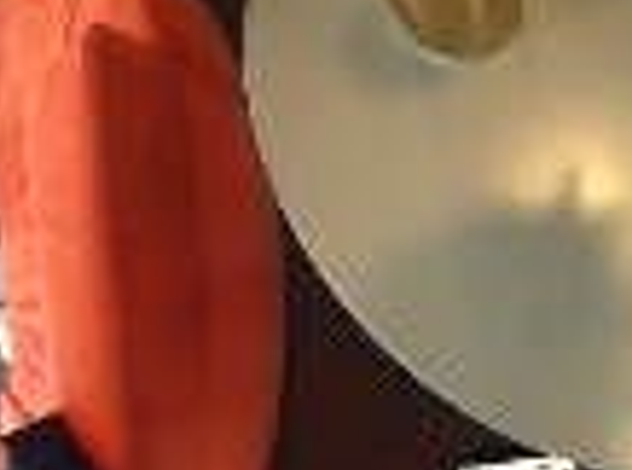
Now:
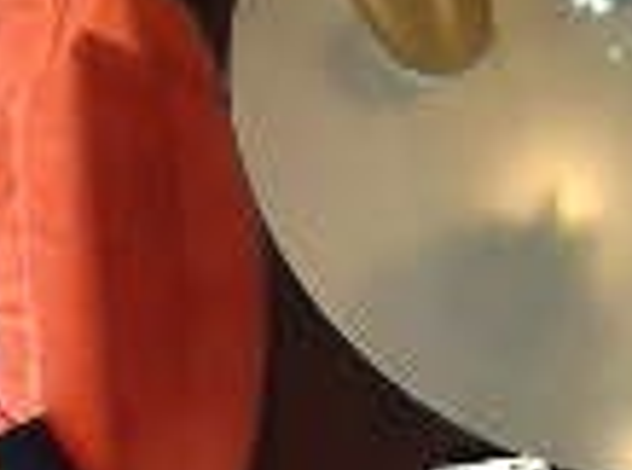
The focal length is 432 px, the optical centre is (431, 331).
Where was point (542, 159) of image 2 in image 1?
[570, 146]
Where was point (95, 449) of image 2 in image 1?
[112, 447]
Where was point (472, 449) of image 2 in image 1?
[497, 448]
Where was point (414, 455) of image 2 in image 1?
[437, 452]
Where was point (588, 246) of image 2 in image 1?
[610, 237]
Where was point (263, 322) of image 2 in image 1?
[282, 316]
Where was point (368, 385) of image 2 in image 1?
[386, 380]
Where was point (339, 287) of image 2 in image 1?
[360, 280]
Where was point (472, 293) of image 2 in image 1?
[499, 286]
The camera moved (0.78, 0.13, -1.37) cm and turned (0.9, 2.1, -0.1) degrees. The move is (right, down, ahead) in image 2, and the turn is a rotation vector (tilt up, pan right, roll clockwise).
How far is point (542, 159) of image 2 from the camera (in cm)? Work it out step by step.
In image 1: (570, 146)
Lens distortion: too large to triangulate
Estimated depth ~ 35.3 cm
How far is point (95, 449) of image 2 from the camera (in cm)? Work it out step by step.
In image 1: (112, 447)
Lens distortion: too large to triangulate
Estimated depth ~ 64.1 cm
